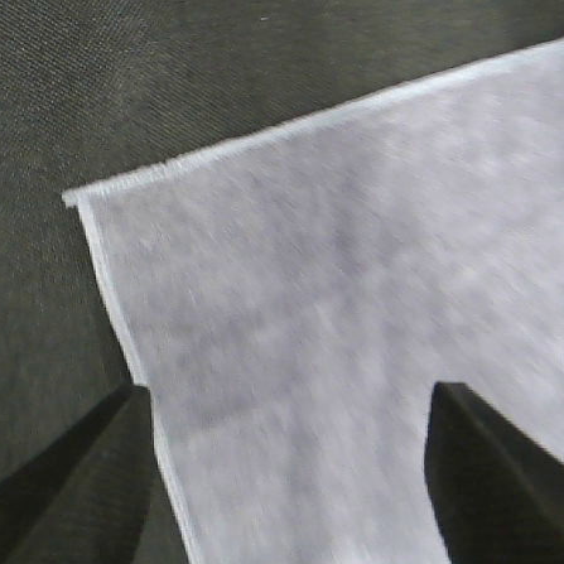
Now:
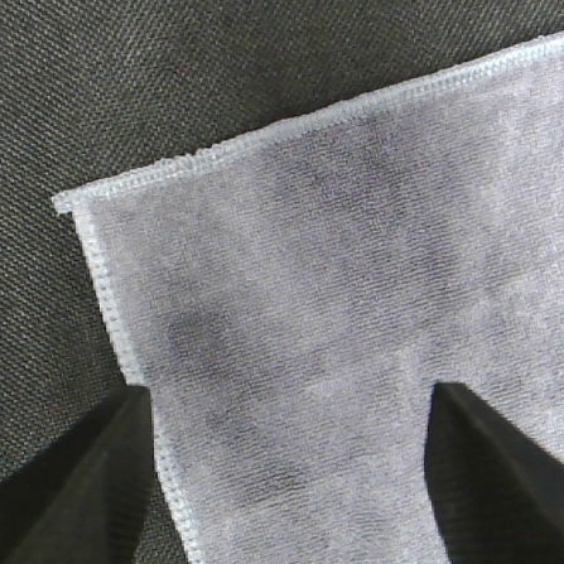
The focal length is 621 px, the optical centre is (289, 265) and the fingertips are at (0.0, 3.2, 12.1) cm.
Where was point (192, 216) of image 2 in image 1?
[165, 210]
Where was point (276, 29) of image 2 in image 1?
[223, 79]
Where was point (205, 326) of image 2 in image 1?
[174, 290]
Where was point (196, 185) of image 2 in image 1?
[167, 187]
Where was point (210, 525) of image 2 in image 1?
[177, 442]
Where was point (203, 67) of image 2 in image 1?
[172, 105]
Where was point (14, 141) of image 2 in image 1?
[33, 158]
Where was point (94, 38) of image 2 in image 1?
[93, 85]
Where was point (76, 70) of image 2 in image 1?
[80, 106]
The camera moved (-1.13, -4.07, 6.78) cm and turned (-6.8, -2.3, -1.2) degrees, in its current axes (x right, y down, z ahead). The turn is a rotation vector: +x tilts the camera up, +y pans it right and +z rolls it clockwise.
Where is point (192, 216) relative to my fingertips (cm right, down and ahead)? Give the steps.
Same point in image 1: (165, 210)
Lens distortion: small
With the camera's turn undone = (165, 210) rotated by (6.8, 2.3, 1.2) degrees = (191, 133)
Disparity in y = 133 - 216 = -83 px
Pixels from centre = 133 - 265 = -132 px
Depth = (focal length · move down - pixels from centre · move ahead) / disparity = (621 · (-4.07) - (-132) · 6.78) / (-83) = (-2527.47 - (-894.96)) / (-83) = -1632.51 / (-83) = 19.7 cm
Right of the camera = (x - centre x) · depth / focal length = (192 - 289) · 19.7 / 621 = -3.1 cm
Down from the camera = (y - centre y) · depth / focal length = (216 - 265) · 19.7 / 621 = -1.6 cm
From the fingertips = (right, down, depth) - fingertips = (-3.1, -1.6, 19.7) - (0.0, 3.2, 12.1) = (-3.1, -4.8, 7.6) cm
Is that point where the fingertips would close? no
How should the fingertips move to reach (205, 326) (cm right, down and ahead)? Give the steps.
Same point in image 1: (174, 290)
Lens distortion: small
With the camera's turn undone = (174, 290) rotated by (6.8, 2.3, 1.2) degrees = (200, 214)
Disparity in y = 214 - 326 = -112 px
Pixels from centre = 214 - 265 = -51 px
Depth = (focal length · move down - pixels from centre · move ahead) / disparity = (621 · (-4.07) - (-51) · 6.78) / (-112) = (-2527.47 - (-345.78)) / (-112) = -2181.69 / (-112) = 19.5 cm
Right of the camera = (x - centre x) · depth / focal length = (205 - 289) · 19.5 / 621 = -2.6 cm
Down from the camera = (y - centre y) · depth / focal length = (326 - 265) · 19.5 / 621 = 1.9 cm
From the fingertips = (right, down, depth) - fingertips = (-2.6, 1.9, 19.5) - (0.0, 3.2, 12.1) = (-2.6, -1.3, 7.4) cm
Is that point where the fingertips would close? no
